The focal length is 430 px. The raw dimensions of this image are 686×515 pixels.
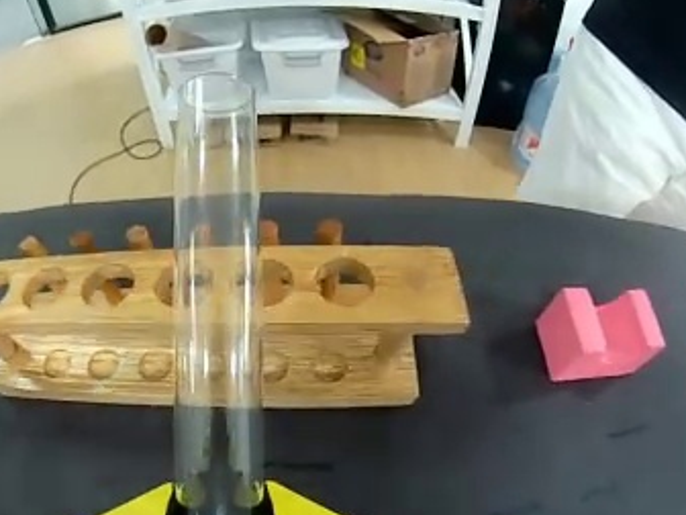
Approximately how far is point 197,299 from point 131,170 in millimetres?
1591

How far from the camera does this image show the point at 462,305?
6.13 inches

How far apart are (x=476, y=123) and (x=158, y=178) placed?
131.5 cm

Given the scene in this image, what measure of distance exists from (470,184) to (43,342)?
150.8 cm

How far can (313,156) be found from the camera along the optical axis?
1.524 m

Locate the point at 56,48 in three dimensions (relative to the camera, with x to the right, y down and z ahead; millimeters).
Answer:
(-1841, -1593, 2289)

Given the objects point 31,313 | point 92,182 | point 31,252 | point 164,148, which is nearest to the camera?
point 31,313

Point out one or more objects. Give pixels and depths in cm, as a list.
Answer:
- wooden rack (423, 289): 15.8 cm
- pink block (601, 330): 21.9 cm

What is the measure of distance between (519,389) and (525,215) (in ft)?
0.481

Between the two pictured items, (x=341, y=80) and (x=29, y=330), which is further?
(x=341, y=80)

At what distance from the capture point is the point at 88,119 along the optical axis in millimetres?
1681

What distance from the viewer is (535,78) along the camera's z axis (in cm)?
156.2

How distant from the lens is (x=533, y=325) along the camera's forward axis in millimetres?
259

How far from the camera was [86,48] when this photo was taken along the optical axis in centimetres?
223.2

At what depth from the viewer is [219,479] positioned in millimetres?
83

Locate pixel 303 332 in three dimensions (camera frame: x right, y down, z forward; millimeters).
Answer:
(-14, 26, 150)

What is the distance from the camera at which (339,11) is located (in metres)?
1.396

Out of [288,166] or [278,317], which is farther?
[288,166]
